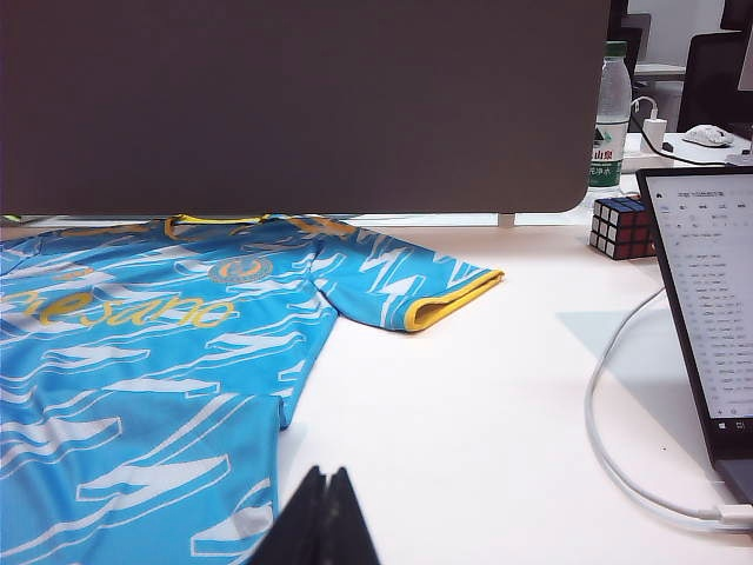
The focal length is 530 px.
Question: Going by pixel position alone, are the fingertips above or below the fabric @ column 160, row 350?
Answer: below

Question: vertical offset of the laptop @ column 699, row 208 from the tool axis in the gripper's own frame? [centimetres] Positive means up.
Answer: -7.6

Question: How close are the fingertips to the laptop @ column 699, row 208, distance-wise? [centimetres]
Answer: 38.5

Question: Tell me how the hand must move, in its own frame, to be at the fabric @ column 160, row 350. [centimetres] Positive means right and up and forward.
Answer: (-19.4, -21.8, 30.5)

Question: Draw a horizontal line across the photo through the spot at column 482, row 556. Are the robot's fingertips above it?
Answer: yes

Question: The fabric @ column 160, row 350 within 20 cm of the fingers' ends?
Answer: no

